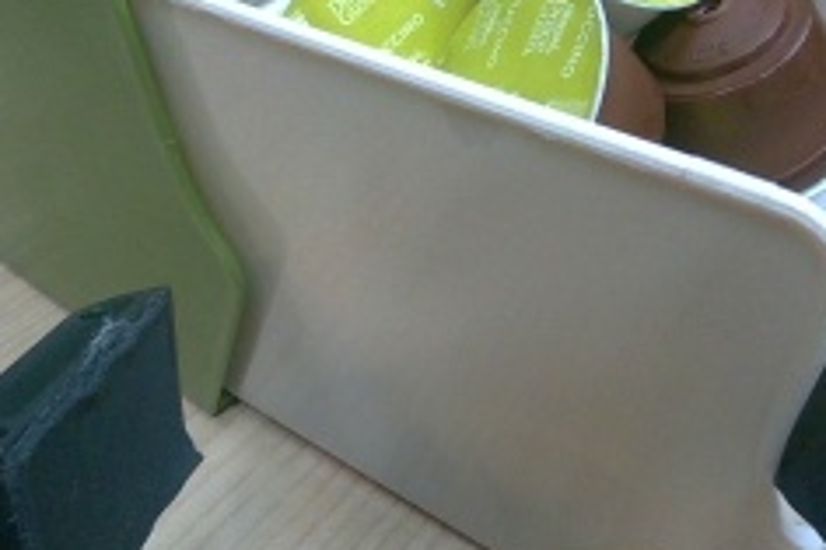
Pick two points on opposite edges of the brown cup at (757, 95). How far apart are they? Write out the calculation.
Physical size ≈ 4.4 cm
Endpoints: (697, 5), (813, 180)
Apparent size = √((813 − 697)² + (180 − 5)²) = 210 px
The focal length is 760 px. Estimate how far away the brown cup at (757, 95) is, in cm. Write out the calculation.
Distance from the camera = focal length × physical size / apparent size = 760 × 4.4 / 210 = 15.9 cm
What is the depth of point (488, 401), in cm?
11.3
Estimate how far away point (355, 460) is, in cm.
17.3
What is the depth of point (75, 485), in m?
0.07
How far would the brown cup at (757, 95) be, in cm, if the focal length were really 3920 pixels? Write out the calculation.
Distance from the camera = focal length × physical size / apparent size = 3920 × 4.4 / 210 = 82.1 cm
